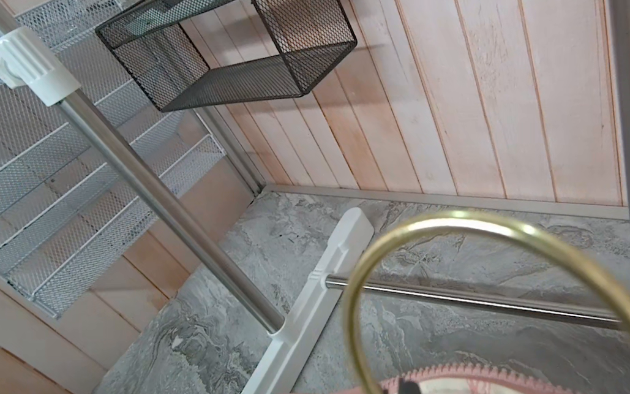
1. Could you estimate how far the spot at x=468, y=347 is from the camera? (Unit: cm) A rough figure will do.
41 cm
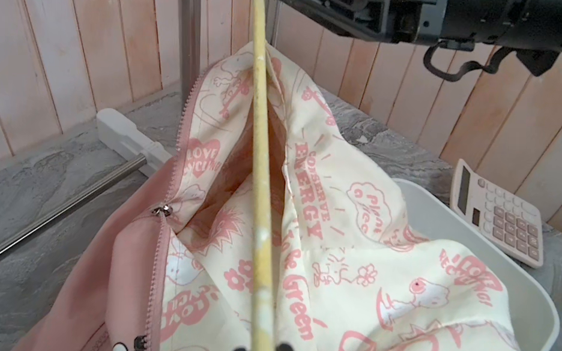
2. Could you estimate how far the spot at x=549, y=48 is from the camera? (Unit: cm) A rough figure will do.
24 cm
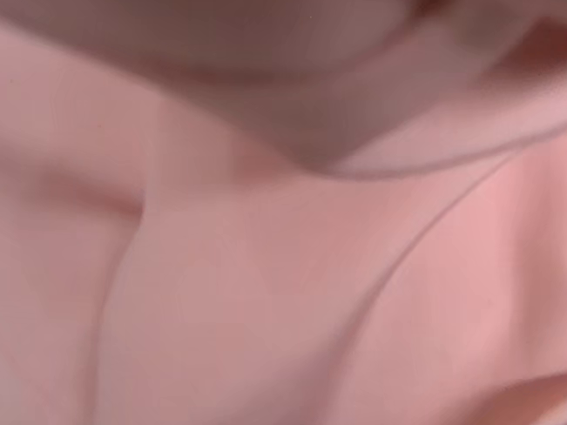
3. Could you estimate how far the spot at x=347, y=409 is from the camera? (Unit: cm) A rough figure will do.
10 cm
